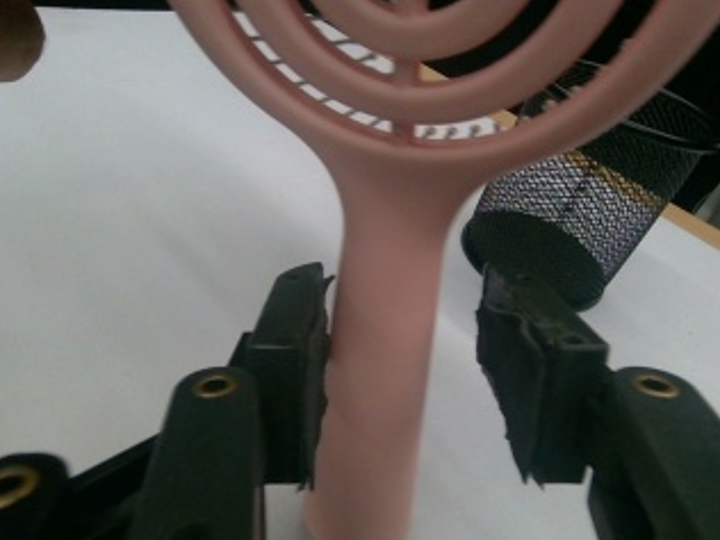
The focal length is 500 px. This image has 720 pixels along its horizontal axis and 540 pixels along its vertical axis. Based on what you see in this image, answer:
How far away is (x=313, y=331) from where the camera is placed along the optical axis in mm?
78

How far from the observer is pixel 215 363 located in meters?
0.178

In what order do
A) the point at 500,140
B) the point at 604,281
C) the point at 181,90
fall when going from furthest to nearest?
1. the point at 181,90
2. the point at 604,281
3. the point at 500,140

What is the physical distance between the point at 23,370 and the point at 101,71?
24.4 centimetres

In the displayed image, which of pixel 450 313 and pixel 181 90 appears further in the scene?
pixel 181 90

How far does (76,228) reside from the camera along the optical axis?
0.212m

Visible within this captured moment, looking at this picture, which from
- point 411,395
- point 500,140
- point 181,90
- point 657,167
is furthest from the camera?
point 181,90

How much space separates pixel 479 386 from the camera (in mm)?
201

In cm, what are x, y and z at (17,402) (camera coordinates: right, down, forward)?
(-10.4, 4.0, 14.9)

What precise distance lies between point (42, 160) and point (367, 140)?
0.756 ft

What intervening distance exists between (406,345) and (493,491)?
10.4 centimetres

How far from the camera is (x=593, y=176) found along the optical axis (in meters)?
0.207

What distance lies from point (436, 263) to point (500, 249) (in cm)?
17.1

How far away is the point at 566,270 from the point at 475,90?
0.635 ft

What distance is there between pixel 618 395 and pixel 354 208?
48 millimetres

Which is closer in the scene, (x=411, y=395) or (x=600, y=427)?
(x=600, y=427)

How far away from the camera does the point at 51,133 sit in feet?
0.852

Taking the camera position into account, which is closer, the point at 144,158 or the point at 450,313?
the point at 450,313

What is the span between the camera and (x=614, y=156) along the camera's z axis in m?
0.200

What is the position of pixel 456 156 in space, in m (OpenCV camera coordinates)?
(0.014, -0.017, 0.074)

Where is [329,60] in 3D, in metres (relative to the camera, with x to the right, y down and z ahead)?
(-0.004, -0.029, 0.069)

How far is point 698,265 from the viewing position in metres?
0.329

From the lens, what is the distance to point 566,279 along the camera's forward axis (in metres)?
0.242
